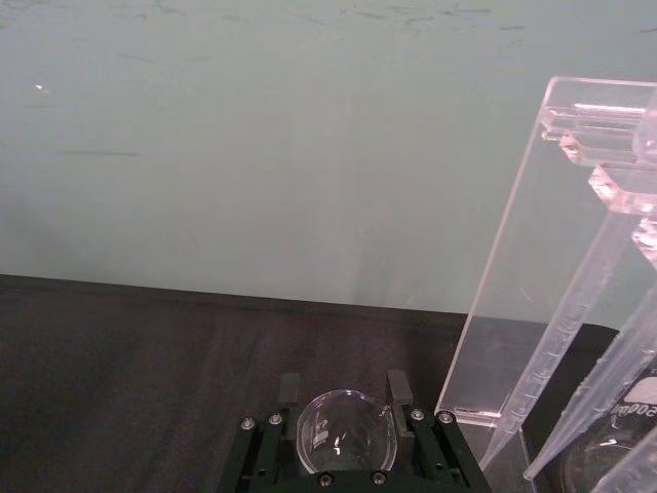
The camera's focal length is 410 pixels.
the spot at (384, 84) vs the spot at (285, 274) closest: the spot at (384, 84)
measured depth of the spot at (430, 367): 10.3 in
closest between the spot at (490, 199) and the spot at (268, 266): the spot at (490, 199)
3D distance between the spot at (45, 21) and the spot at (430, 367): 21.2 in
lens-to-spot at (61, 196) distance: 23.7 in
depth of the spot at (45, 21): 17.7 in
d(the spot at (384, 84), the spot at (285, 274)): 13.4 in
